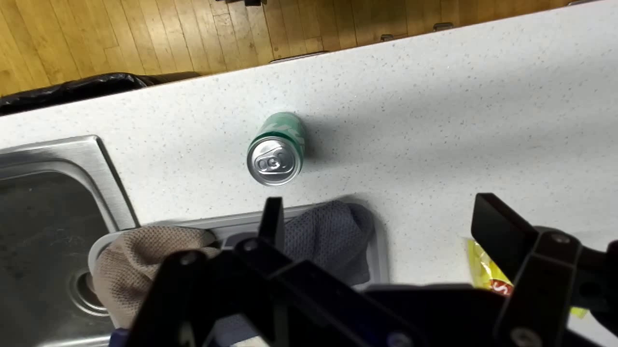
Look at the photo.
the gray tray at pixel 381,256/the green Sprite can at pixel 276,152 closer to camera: green Sprite can
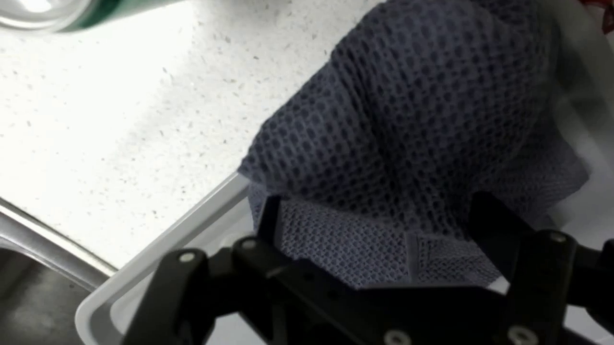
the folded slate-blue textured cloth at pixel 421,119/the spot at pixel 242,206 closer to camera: folded slate-blue textured cloth at pixel 421,119
